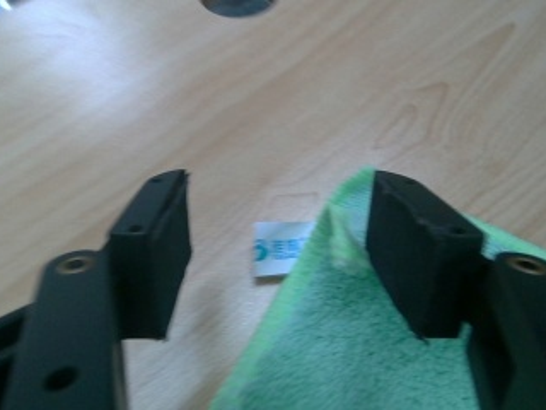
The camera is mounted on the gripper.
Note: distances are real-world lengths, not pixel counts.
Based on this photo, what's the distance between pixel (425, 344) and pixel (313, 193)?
Estimated: 7.3 cm.
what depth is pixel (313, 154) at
That's 17.3 cm.
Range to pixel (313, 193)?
I'd say 16.3 cm.
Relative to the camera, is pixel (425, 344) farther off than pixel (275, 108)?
No.
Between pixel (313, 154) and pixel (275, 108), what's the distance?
3.3 cm or so.
